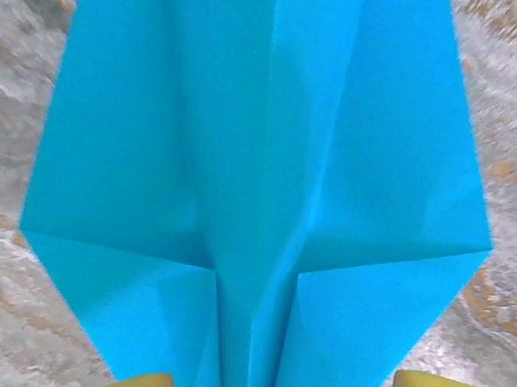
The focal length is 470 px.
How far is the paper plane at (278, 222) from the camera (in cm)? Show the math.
Real span ≈ 11.7 cm
Edge pixels: (21, 222), (488, 222)
Apparent span = 488 - 21 = 467 px
Distance from the camera = focal length · real span / apparent span = 470 · 11.7 / 467 = 11.8 cm
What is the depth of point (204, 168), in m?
0.122
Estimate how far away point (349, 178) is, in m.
0.133
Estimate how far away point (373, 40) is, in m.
0.133
